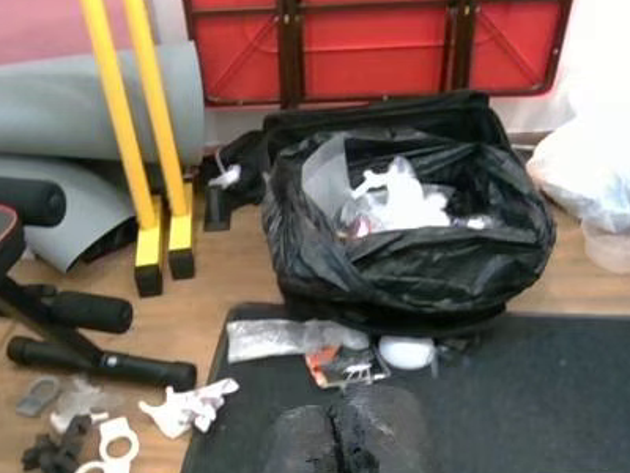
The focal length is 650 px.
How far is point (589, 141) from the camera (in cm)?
140.5
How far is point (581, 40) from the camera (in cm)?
142.9
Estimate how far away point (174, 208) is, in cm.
142.8
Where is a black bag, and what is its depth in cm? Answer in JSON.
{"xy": [424, 281], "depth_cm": 108.7}
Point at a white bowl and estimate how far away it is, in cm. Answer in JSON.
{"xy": [624, 253], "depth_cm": 131.0}
